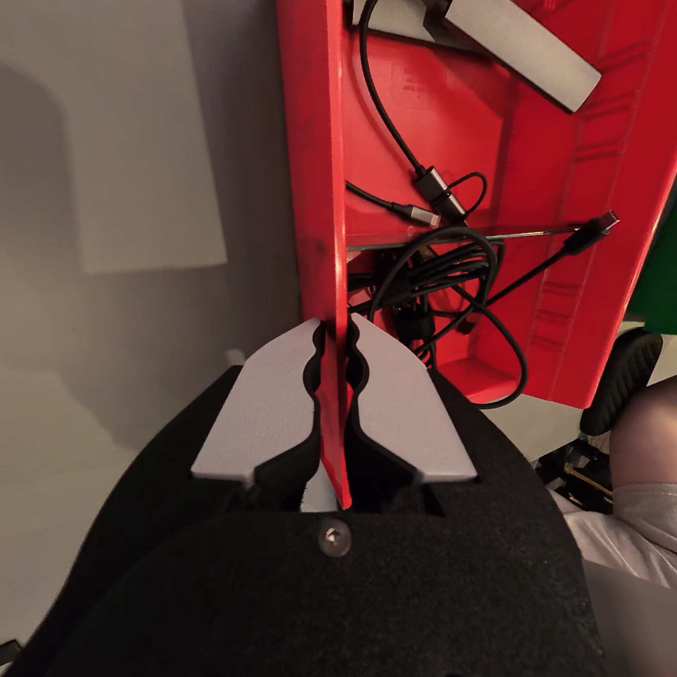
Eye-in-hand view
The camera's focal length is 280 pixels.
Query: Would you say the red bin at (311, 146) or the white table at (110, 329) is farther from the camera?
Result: white table
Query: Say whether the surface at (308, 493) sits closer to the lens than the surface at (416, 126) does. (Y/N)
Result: N
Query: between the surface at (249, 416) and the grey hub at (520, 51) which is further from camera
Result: grey hub at (520, 51)
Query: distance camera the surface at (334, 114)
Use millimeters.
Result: 97
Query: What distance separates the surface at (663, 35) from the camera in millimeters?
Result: 149
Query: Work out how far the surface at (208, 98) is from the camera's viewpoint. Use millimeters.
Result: 151
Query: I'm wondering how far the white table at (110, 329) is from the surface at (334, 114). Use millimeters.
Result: 169
